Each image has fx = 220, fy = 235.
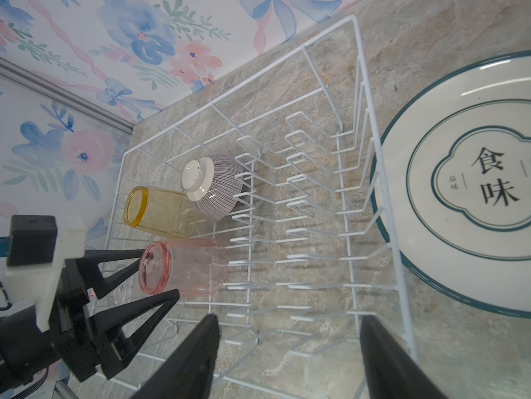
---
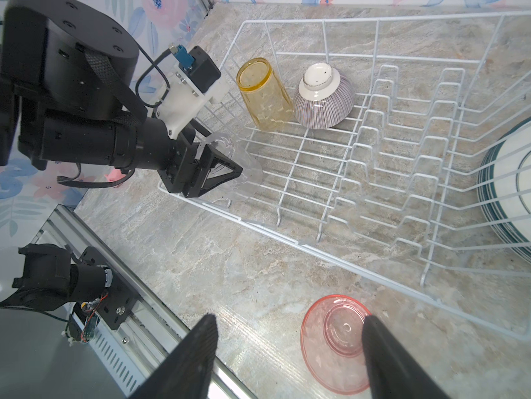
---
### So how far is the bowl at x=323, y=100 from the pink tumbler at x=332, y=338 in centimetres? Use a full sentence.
The straight-line distance between the bowl at x=323, y=100 and the pink tumbler at x=332, y=338 is 33 centimetres.

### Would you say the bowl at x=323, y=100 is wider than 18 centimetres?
no

